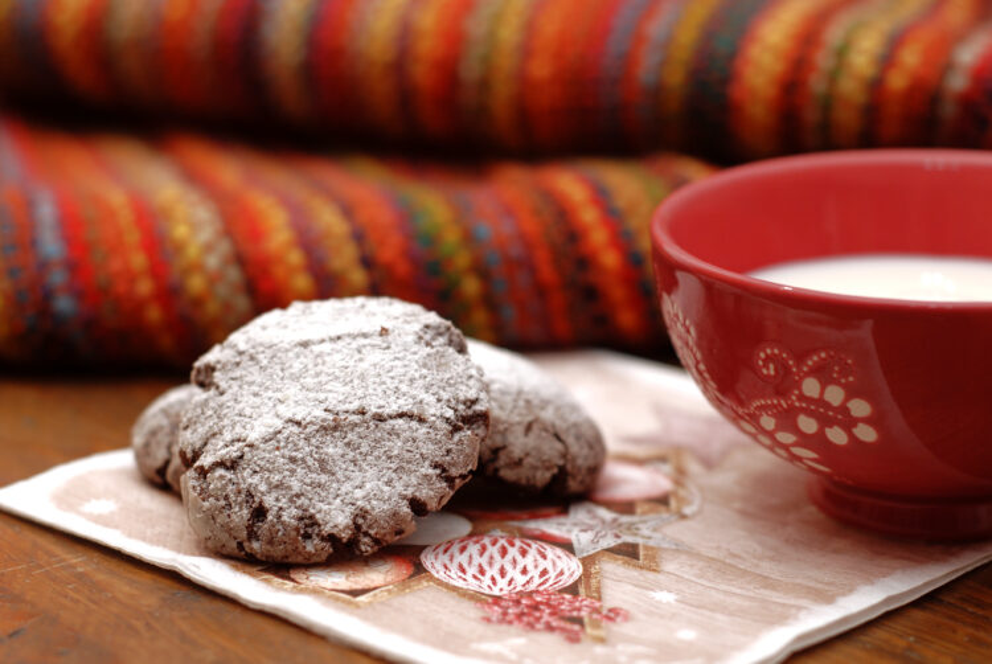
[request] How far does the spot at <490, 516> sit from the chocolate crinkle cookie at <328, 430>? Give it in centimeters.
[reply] Just about 4.6 cm.
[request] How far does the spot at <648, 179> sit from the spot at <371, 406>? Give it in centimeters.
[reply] Just about 17.0 cm.
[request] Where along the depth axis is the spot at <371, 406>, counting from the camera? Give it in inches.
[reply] Roughly 13.9 in.
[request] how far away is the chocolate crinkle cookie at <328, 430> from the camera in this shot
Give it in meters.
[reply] About 0.352 m.
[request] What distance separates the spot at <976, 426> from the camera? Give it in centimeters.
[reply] 33.9 cm.
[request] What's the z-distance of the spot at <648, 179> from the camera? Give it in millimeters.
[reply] That's 499 mm.
